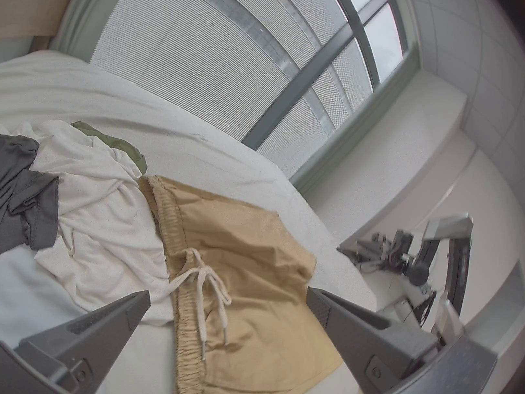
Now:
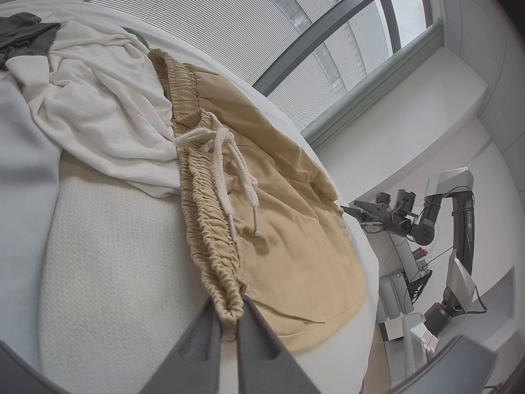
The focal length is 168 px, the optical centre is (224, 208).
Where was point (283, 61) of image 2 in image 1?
[272, 111]
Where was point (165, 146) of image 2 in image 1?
[161, 289]
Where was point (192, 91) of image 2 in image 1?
[179, 227]
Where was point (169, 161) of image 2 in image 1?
[165, 298]
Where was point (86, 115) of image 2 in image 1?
[107, 290]
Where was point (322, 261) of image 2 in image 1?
[294, 338]
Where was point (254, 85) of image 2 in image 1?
[247, 137]
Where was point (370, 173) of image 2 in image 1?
[364, 207]
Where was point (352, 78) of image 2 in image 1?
[339, 116]
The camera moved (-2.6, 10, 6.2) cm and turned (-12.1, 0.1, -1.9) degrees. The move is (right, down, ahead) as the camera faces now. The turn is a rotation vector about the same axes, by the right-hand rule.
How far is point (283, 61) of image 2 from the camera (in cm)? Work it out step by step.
Match in image 1: (272, 111)
Lens distortion: too large to triangulate
Depth by eye ≈ 100.3 cm
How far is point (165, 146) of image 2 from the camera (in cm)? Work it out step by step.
Match in image 1: (161, 289)
Lens distortion: too large to triangulate
Depth by eye ≈ 12.4 cm
